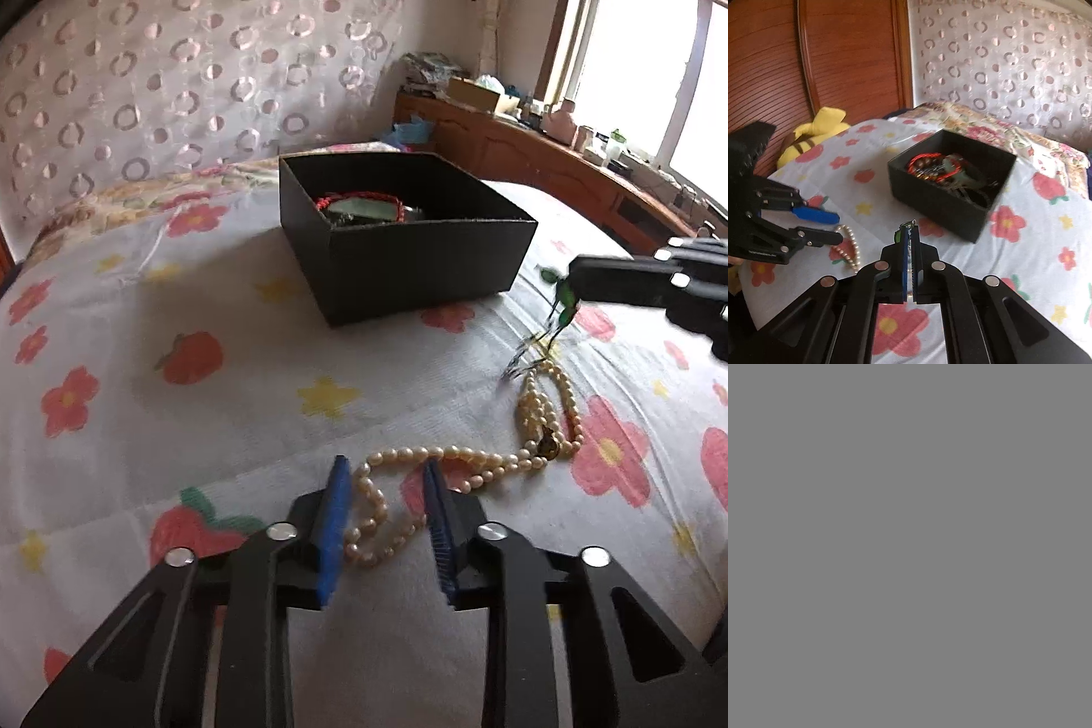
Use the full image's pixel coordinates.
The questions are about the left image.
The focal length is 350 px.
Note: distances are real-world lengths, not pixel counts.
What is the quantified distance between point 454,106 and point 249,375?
1.922 meters

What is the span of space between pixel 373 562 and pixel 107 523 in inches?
4.31

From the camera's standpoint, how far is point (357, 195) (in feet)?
0.684

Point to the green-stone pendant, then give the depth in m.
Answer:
(567,296), 0.125 m

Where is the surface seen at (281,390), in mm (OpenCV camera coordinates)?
(-37, 11, 151)

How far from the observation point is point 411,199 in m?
0.263

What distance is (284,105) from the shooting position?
1.498 meters

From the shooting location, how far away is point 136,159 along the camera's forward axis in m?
1.291

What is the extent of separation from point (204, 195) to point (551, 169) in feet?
4.334

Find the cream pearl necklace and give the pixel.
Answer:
(542, 414)

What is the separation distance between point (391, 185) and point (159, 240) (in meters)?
0.192

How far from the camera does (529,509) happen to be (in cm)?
12.3

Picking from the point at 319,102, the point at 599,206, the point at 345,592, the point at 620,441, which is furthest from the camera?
the point at 319,102

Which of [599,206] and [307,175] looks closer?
[307,175]

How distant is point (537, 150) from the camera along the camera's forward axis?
113.5 cm

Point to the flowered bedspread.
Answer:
[107, 313]

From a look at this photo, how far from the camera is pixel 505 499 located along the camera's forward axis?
4.94 inches

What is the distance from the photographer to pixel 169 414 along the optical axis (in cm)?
13.7

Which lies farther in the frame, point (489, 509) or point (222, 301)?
point (222, 301)

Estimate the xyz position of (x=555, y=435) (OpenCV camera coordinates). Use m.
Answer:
(0.092, 0.034, 0.146)
